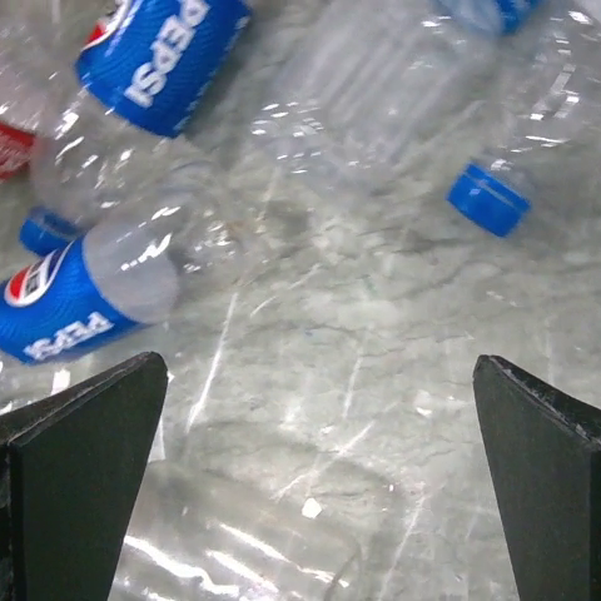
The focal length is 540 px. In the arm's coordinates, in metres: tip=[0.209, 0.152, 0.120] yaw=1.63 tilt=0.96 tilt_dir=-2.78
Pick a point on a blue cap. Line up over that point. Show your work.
Blue cap: pixel (483, 199)
Spot straight below the gripper: (422, 345)
Gap right in the image ≈ 0.032 m
Gap up in the image ≈ 0.058 m
Image right, in the arm's axes = (cos(yaw), sin(yaw)) = (cos(1.63), sin(1.63)) = (-0.059, 0.998)
Image up, in the arm's axes = (-sin(yaw), cos(yaw)) = (-0.998, -0.059)
Move = gap right * image right + gap up * image up = 0.032 * (-0.059, 0.998) + 0.058 * (-0.998, -0.059) = (-0.060, 0.029) m
New position = tip + move = (0.209, 0.152) + (-0.060, 0.029) = (0.149, 0.181) m
Distance to move = sqrt((-0.060)^2 + 0.029^2) = 0.067 m
Lined up to begin with (within 0.02 m)? 0.067 >= 0.02, so no
